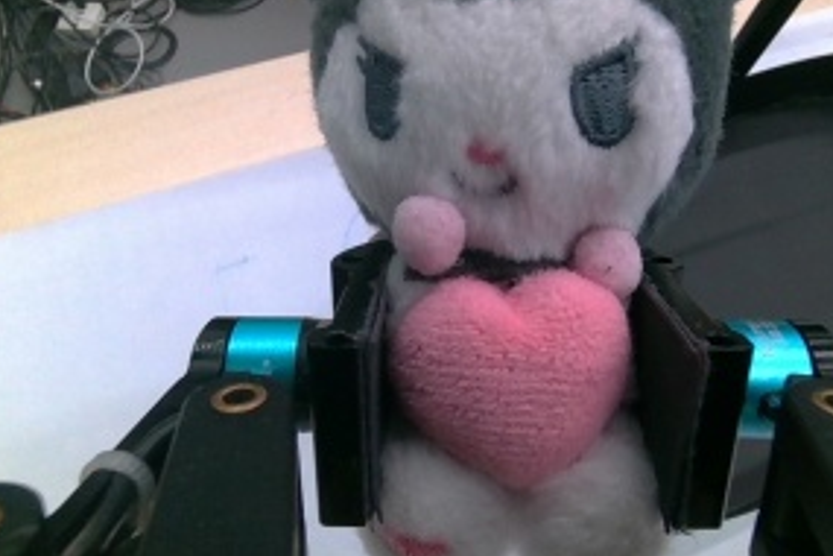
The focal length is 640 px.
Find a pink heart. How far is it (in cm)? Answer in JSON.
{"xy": [510, 358], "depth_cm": 6.7}
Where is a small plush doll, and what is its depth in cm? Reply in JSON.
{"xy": [521, 30], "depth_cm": 6.0}
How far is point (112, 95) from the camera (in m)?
1.167
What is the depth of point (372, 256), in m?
0.094
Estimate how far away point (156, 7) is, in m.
1.291
